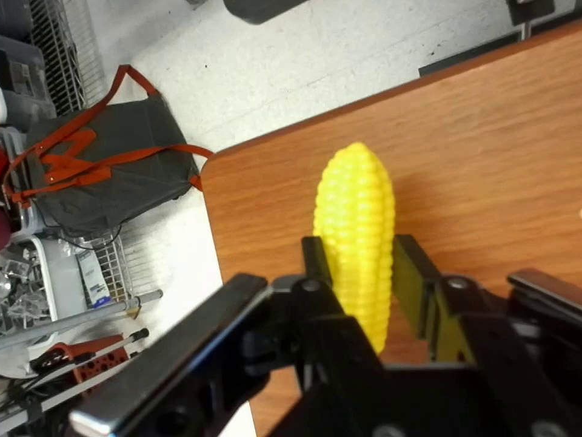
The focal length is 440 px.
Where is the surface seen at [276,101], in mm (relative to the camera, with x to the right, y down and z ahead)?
(-35, -285, 1081)

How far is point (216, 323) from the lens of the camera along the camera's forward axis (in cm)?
10.8

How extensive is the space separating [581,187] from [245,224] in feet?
0.543

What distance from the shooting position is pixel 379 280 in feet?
0.558

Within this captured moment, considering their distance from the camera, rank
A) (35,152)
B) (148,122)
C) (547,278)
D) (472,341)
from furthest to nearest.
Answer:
(148,122) > (35,152) > (547,278) > (472,341)

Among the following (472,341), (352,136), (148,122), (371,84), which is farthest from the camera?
(148,122)

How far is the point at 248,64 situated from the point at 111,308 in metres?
0.728

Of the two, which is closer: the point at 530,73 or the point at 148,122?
the point at 530,73

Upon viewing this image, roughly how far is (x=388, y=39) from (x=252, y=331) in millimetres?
940

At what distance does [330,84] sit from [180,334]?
3.179 ft

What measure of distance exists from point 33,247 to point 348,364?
1254 millimetres

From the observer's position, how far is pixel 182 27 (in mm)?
1215

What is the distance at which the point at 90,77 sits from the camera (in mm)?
1398

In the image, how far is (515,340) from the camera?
0.317 feet

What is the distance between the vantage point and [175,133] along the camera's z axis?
4.020 ft

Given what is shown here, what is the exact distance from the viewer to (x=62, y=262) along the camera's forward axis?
1.169 meters

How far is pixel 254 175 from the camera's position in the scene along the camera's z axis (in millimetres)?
255

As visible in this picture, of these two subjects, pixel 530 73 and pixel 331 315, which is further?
pixel 530 73

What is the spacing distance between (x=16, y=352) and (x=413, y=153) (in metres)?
1.197

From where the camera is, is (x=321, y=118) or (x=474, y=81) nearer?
(x=474, y=81)

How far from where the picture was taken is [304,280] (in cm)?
12.9

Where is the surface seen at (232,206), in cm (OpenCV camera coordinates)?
(-3.5, -0.7, 26.4)

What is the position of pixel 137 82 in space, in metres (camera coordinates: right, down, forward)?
(-0.448, -0.397, 1.297)
